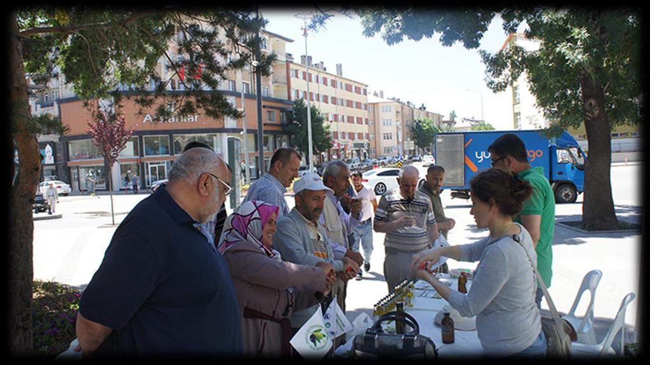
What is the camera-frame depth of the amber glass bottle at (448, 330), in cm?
285.0
